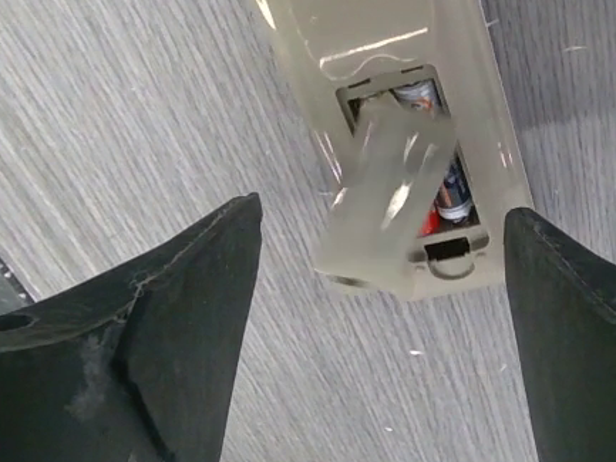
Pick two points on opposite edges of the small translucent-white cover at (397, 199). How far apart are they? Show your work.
Actual size ≈ 2.3 cm
Edge pixels: (342, 184), (430, 209)
Size in pixels = √((430 - 342)² + (209 - 184)²) = 91 px
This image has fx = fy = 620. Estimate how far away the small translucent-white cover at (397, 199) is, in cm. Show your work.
Depth = focal length · actual size / size in pixels = 620 · 2.3 / 91 = 15.7 cm
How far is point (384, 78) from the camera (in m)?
0.141
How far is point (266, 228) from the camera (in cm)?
19.5
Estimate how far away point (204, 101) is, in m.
0.171
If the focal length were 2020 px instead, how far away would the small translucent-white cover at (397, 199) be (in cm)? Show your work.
Depth = focal length · actual size / size in pixels = 2020 · 2.3 / 91 = 51.1 cm
